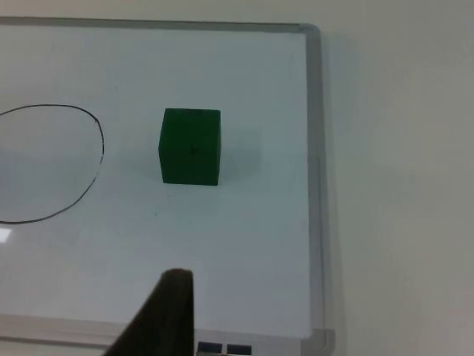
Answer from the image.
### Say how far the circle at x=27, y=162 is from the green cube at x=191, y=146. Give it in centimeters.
~16.9 centimetres

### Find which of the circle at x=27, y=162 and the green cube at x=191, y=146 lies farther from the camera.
The circle

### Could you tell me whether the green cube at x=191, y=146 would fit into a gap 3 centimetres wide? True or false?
False

